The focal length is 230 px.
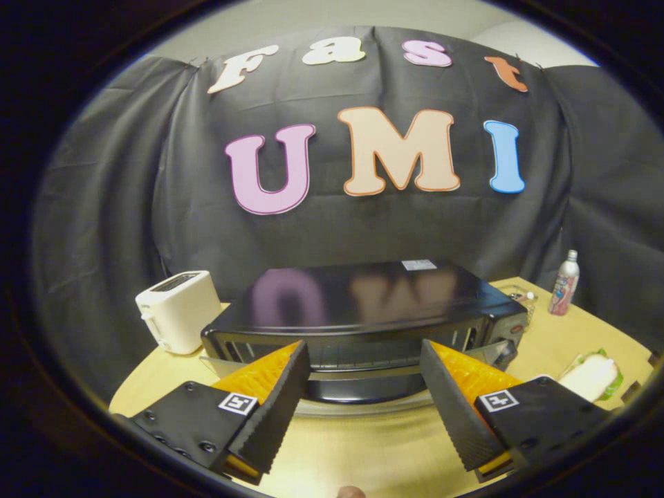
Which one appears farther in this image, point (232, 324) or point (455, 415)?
point (232, 324)

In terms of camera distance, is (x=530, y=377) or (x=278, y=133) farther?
(x=278, y=133)

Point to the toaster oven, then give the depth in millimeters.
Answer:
[364, 311], 209 millimeters

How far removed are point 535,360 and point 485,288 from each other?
264 millimetres

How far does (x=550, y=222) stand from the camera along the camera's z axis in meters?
0.57

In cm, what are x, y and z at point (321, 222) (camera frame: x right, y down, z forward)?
(-3.1, -8.5, 63.2)

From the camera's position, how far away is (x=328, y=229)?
0.64 metres

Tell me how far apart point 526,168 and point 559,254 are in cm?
47.8

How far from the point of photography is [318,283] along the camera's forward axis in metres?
0.30

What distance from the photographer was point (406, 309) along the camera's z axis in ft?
0.66

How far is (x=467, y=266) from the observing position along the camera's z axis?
64.3cm

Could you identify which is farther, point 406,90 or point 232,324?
point 406,90

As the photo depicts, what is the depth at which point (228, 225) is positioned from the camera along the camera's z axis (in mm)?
674

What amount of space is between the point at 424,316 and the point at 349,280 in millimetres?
135

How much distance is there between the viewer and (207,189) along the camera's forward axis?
2.144 ft

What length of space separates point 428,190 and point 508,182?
304mm

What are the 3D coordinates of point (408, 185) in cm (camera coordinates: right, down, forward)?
(20.6, -20.5, 58.3)

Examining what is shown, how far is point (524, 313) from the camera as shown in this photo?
0.15 meters
